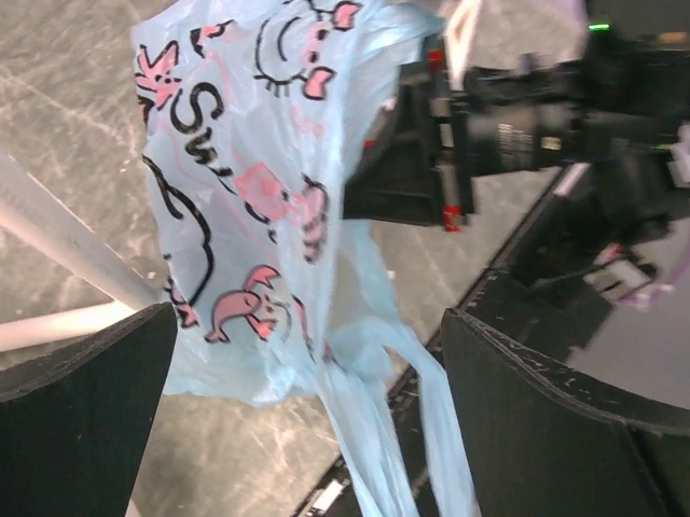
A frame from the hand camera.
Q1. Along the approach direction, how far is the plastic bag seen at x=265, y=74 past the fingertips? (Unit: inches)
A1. 6.4 inches

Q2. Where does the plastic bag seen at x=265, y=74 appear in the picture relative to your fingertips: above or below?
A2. above

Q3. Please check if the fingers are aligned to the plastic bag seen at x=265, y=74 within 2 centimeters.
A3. no

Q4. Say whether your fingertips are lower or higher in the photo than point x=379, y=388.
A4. higher

